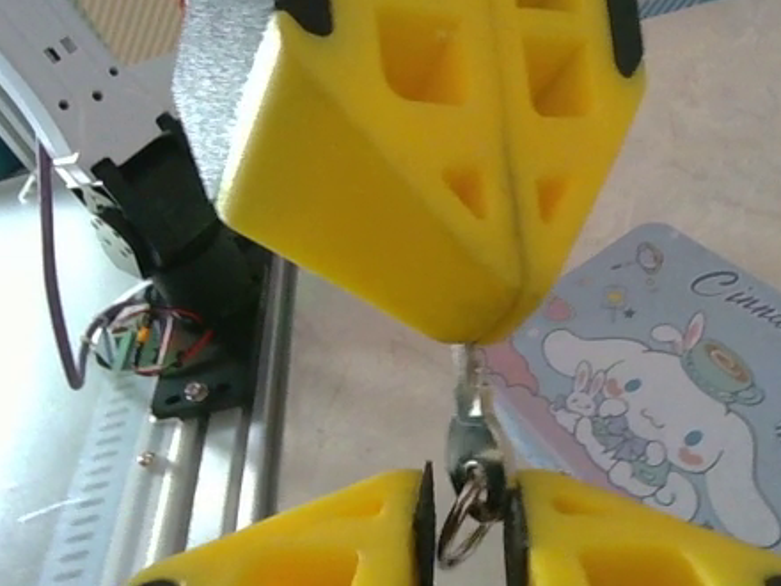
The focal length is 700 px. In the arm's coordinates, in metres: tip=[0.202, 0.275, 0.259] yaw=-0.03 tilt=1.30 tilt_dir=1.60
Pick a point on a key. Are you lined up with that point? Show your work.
Key: at (469, 411)
Where the gripper would land, going straight down: (467, 507)
Gap right in the picture ≈ 0.003 m
Gap up in the picture ≈ 0.004 m
Picture right, in the arm's axes = (cos(yaw), sin(yaw)) = (cos(-0.03), sin(-0.03)) = (1.000, -0.030)
Picture up, in the arm's axes = (-sin(yaw), cos(yaw)) = (0.030, 1.000)
Move = gap right × picture right + gap up × picture up = 0.003 × (1.000, -0.030) + 0.004 × (0.030, 1.000) = (0.003, 0.004) m
New position = tip + move = (0.202, 0.275) + (0.003, 0.004) = (0.205, 0.279) m
Distance to move = √(0.003² + 0.004²) = 0.005 m
Lined up (within 0.02 m)? 0.005 < 0.02, so yes
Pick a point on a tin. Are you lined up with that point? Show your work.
Tin: at (749, 403)
Where the gripper would land, going straight down: (467, 507)
Gap right in the picture ≈ 0.082 m
Gap up in the picture ≈ 0.122 m
Picture right, in the arm's axes = (cos(yaw), sin(yaw)) = (cos(-0.03), sin(-0.03)) = (1.000, -0.030)
Picture up, in the arm's axes = (-sin(yaw), cos(yaw)) = (0.030, 1.000)
Move = gap right × picture right + gap up × picture up = 0.082 × (1.000, -0.030) + 0.122 × (0.030, 1.000) = (0.086, 0.120) m
New position = tip + move = (0.202, 0.275) + (0.086, 0.120) = (0.288, 0.395) m
Distance to move = √(0.086² + 0.120²) = 0.148 m
Lined up (within 0.02 m)? 0.148 ≥ 0.02, so no
